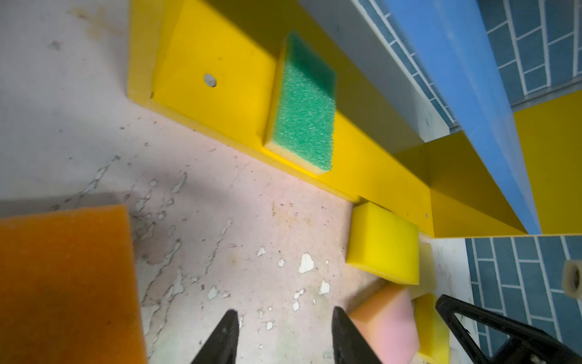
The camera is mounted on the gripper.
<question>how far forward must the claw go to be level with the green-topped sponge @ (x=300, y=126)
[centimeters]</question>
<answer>13.0 cm ahead.</answer>
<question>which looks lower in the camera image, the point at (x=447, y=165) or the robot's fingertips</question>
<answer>In the camera image, the robot's fingertips appear lower than the point at (x=447, y=165).</answer>
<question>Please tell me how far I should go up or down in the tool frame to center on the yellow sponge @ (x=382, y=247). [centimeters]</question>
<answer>Go 6.4 cm down.</answer>
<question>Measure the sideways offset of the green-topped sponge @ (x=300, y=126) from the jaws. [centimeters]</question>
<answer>1.7 cm right.</answer>
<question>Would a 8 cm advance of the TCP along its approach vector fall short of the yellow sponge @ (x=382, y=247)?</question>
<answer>Yes</answer>
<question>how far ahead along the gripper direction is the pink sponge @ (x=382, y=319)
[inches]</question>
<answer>3.3 in from the fingertips.</answer>
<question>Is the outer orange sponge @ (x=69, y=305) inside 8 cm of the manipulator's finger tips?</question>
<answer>No</answer>
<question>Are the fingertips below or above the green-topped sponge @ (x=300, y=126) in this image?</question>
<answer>The fingertips appear below the green-topped sponge @ (x=300, y=126) in the image.</answer>
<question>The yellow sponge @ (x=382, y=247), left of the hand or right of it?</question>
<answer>right</answer>
